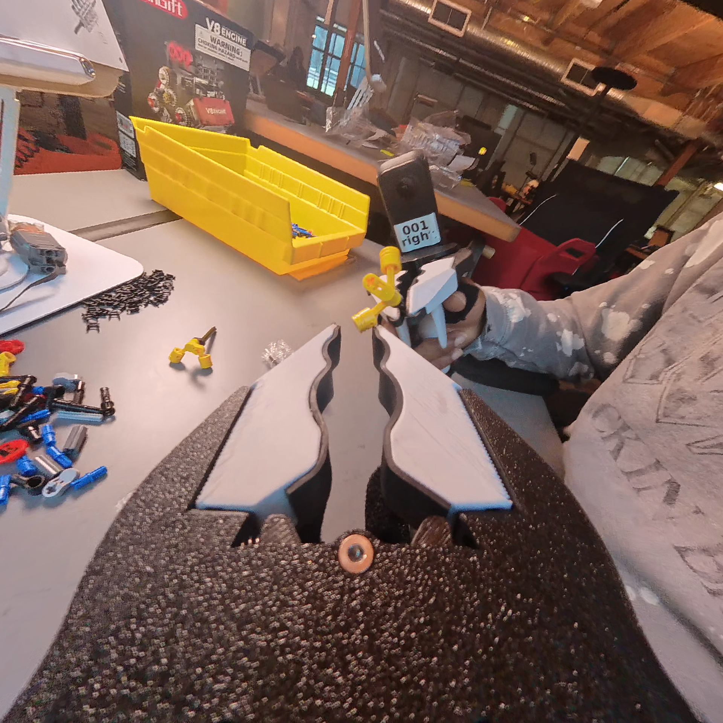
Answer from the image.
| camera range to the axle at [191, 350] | 244 millimeters |
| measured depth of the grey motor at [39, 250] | 262 millimeters |
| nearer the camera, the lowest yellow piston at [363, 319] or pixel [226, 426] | pixel [226, 426] |
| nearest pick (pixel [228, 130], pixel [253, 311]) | pixel [253, 311] |
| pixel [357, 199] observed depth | 519 millimeters |
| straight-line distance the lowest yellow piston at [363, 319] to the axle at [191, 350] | 162 millimeters |
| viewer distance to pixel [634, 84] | 2782 millimeters |
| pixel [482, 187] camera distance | 4748 millimeters |
